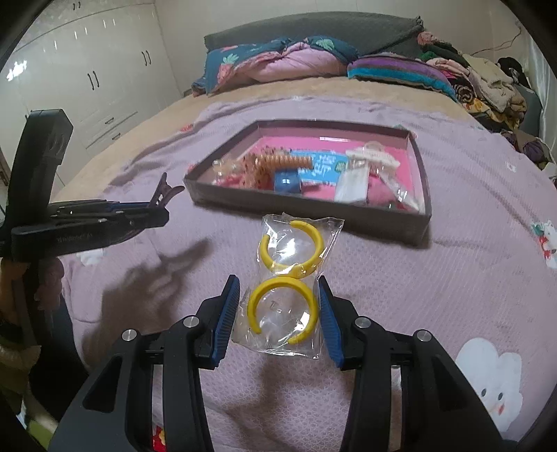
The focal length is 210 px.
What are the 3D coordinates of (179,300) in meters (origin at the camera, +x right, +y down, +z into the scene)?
(-0.095, 0.070, 0.186)

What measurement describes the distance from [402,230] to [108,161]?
1.017 metres

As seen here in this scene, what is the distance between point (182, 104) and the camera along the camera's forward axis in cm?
121.0

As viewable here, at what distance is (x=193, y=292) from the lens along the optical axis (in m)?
0.190

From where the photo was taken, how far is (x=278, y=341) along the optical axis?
99 millimetres

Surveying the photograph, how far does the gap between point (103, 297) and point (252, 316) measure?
23.9cm

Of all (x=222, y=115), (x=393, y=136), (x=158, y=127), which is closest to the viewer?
(x=393, y=136)

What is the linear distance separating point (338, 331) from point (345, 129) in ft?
1.188

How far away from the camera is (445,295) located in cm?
13.7

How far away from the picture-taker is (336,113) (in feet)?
1.489

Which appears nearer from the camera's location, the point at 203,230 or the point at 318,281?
the point at 318,281

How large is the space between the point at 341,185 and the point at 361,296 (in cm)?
13.0

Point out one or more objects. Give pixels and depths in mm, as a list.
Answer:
- tray (306, 205): 208 mm

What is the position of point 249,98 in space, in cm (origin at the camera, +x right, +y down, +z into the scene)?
(-12.1, -57.7, 81.3)

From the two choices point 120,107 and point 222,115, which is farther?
point 120,107

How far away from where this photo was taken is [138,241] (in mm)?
255

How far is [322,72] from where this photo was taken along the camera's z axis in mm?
1003

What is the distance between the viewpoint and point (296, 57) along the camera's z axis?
38.28 inches
